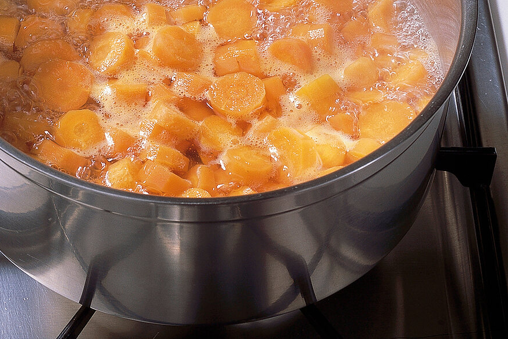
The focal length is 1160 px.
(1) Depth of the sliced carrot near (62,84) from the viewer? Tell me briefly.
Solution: Approximately 468 mm.
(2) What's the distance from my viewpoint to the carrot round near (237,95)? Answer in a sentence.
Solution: Its depth is about 462 mm.
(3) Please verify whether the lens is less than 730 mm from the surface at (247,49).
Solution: yes
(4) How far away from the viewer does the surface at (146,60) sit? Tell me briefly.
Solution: Close to 479 mm.
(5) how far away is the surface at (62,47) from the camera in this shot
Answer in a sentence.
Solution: It's about 482 mm away.
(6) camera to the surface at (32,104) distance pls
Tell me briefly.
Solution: 465 mm, roughly.
